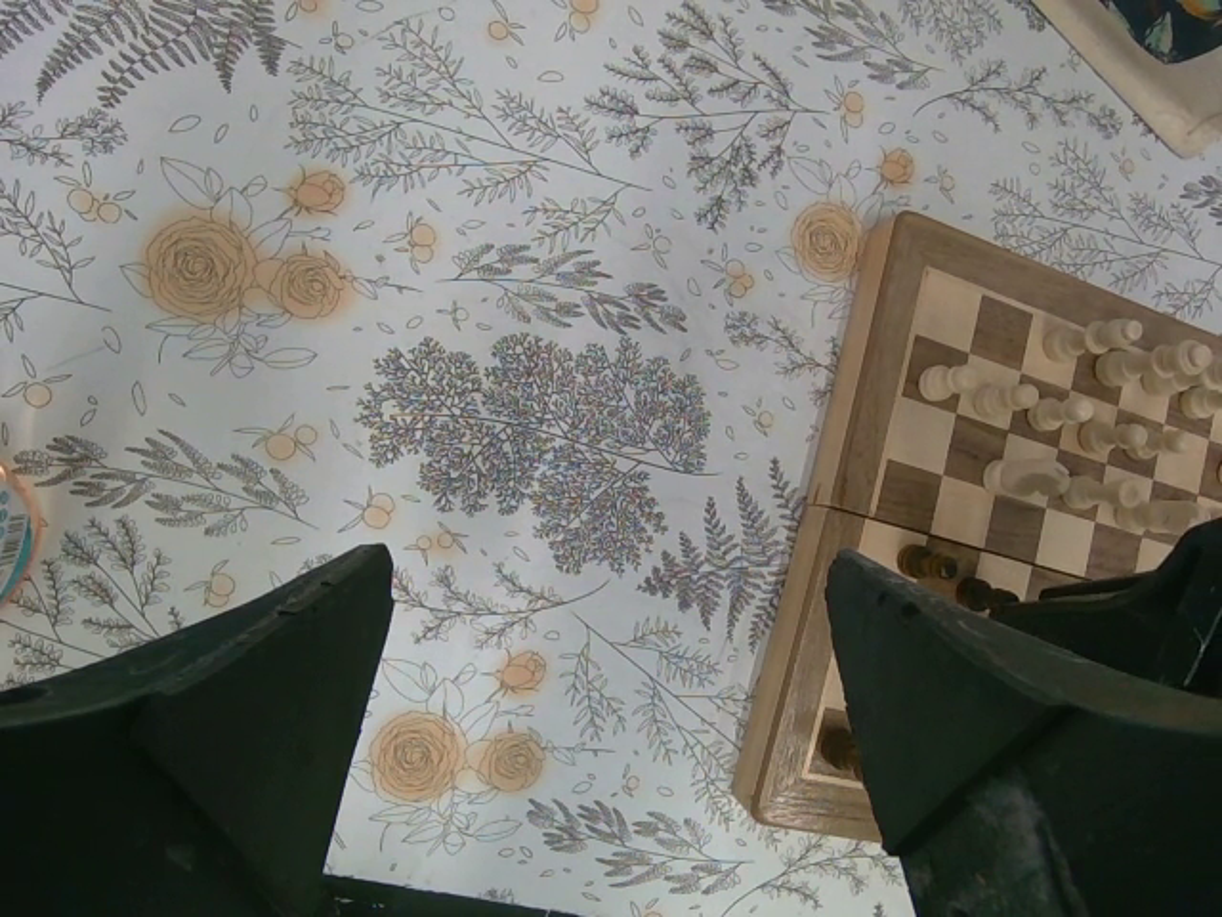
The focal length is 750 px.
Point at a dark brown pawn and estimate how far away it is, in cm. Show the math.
Pixel: (919, 562)
Edges: (898, 560), (957, 564)
Span in pixels = sqrt((957 - 898)^2 + (564 - 560)^2) = 59 px
True span ≈ 2.6 cm
Depth = focal length * true span / span in pixels = 750 * 2.6 / 59 = 33.1 cm
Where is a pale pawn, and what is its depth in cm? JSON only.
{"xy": [1051, 415], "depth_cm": 34.9}
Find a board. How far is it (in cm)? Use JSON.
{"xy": [948, 297], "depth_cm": 34.9}
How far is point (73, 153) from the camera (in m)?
0.285
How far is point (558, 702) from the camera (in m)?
0.331
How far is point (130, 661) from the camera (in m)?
0.085
